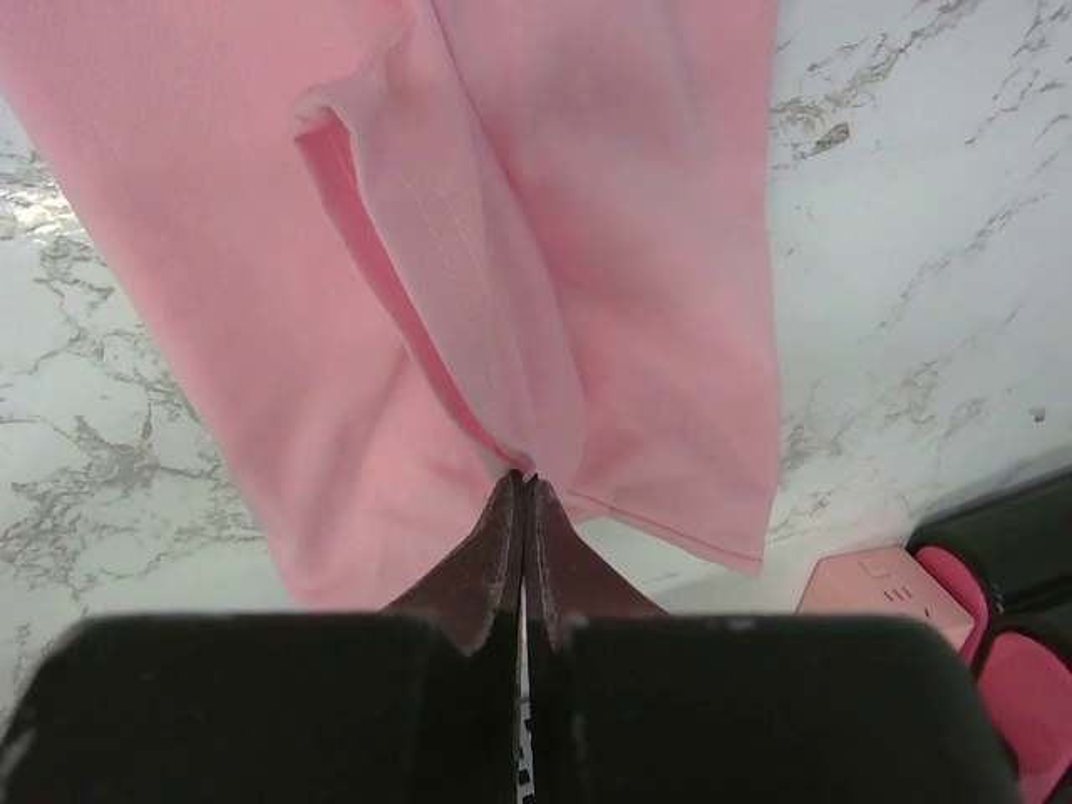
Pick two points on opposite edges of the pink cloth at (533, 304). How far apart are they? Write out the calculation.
Physical size ≈ 20.9 cm
Edges: (134, 304), (771, 304)
Size in pixels = 771 - 134 = 637 px
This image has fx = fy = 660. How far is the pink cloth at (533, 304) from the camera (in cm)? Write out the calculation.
Distance from the camera = focal length * physical size / size in pixels = 660 * 20.9 / 637 = 21.7 cm
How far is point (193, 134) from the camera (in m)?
0.175
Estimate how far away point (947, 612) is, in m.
0.344
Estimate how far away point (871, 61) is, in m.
0.217
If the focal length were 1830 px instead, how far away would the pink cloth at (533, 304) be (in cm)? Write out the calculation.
Distance from the camera = focal length * physical size / size in pixels = 1830 * 20.9 / 637 = 60.0 cm
